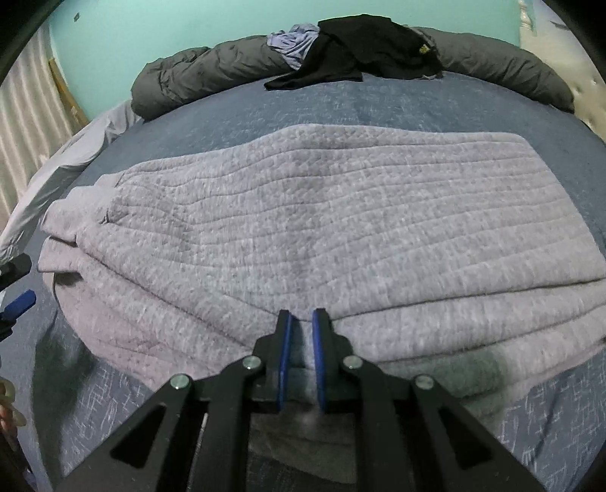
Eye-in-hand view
What's the distance to the surface at (x=390, y=107) from the camera position? A rough figure will do. -> 289 mm
Estimate the distance between the camera and the surface at (x=386, y=73). A rough figure will do. -> 444 mm
which is nearer, the surface at (x=472, y=122) or the surface at (x=439, y=168) -> the surface at (x=439, y=168)
Which one is more in the foreground, the surface at (x=258, y=248) or the surface at (x=299, y=107)? -> the surface at (x=258, y=248)
Where along the depth axis is the surface at (x=162, y=355), counting from the camera? A rough figure will do. -> 110 mm
What's the spatial distance between the surface at (x=472, y=122) and the surface at (x=439, y=168)? A rough figure will do. -> 226 mm
